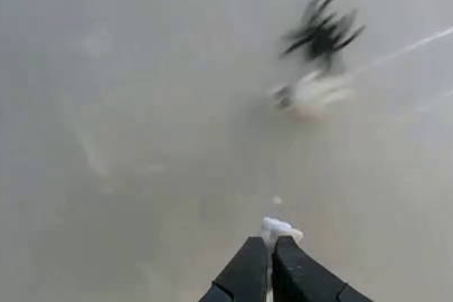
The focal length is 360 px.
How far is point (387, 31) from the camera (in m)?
0.16
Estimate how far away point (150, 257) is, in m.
0.15
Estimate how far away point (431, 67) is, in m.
0.17
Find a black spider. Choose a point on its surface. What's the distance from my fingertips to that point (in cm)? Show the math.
Where the fingertips would meet: at (275, 259), depth ~ 10.9 cm
Black spider: at (321, 32), depth ~ 15.7 cm
Forward = object depth - fingertip depth = 15.7 - 10.9 = 4.8 cm
Right of the fingertips ~ 2.5 cm
Down from the fingertips ~ -9.0 cm
Distance = sqrt(forward**2 + right**2 + down**2) = sqrt(4.8**2 + 2.5**2 + (-9.0)**2) = 10.5 cm
